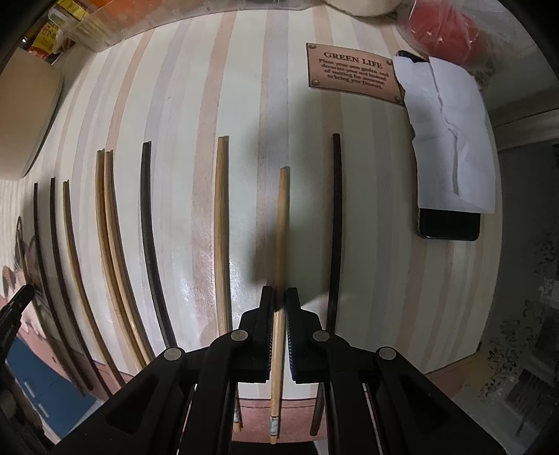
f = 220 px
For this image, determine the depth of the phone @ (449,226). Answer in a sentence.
The range from the camera to the phone @ (449,226) is 12.3 cm.
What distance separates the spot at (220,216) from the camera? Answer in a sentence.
The spot at (220,216) appears at a camera distance of 12.5 cm.
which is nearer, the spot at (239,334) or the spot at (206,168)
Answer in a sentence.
Checking the spot at (239,334) against the spot at (206,168), the one with less depth is the spot at (239,334).
